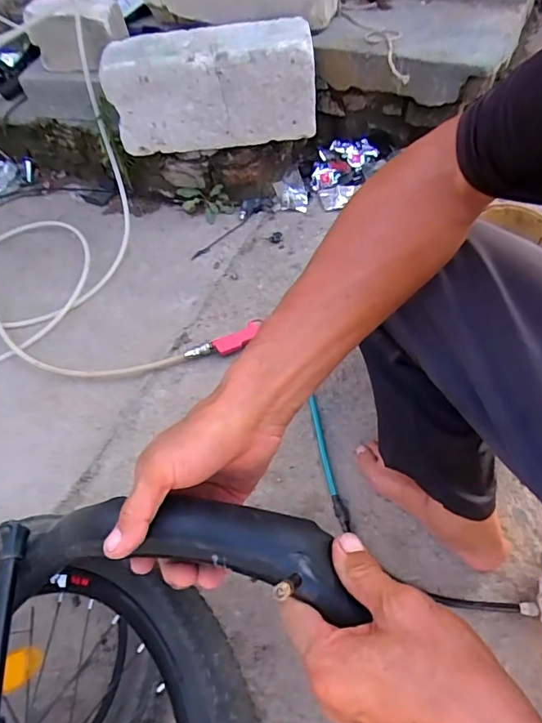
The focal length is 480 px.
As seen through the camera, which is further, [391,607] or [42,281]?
[42,281]

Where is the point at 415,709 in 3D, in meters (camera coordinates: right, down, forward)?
(0.065, 0.155, 0.216)

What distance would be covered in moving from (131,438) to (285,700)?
0.450 m

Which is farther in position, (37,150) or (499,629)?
(37,150)

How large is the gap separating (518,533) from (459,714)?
1.833ft

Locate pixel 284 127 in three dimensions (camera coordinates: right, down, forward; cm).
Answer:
(2.9, -50.7, 103.9)

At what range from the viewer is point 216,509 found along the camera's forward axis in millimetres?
327

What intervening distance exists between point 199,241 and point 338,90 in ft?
1.539

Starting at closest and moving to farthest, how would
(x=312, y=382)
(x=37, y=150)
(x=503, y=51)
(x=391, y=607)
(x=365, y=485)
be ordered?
1. (x=391, y=607)
2. (x=312, y=382)
3. (x=365, y=485)
4. (x=503, y=51)
5. (x=37, y=150)

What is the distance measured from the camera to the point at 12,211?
123.7cm

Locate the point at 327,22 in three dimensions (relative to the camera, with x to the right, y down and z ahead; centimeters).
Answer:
(12.8, -76.6, 107.3)

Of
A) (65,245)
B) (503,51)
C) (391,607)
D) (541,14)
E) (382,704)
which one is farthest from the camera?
(541,14)

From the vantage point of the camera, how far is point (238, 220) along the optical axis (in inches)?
43.62

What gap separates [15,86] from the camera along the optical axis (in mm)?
1291

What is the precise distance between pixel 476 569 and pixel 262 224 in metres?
0.803

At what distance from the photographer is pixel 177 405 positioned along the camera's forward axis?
87.9 cm

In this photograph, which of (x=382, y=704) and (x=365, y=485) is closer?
(x=382, y=704)

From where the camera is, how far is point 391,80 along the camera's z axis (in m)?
1.030

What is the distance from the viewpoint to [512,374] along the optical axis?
1.299 ft

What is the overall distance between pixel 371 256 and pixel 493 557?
1.632 ft

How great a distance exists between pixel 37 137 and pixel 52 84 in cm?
19.2

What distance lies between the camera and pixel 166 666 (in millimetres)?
433

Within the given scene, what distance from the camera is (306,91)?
975 millimetres
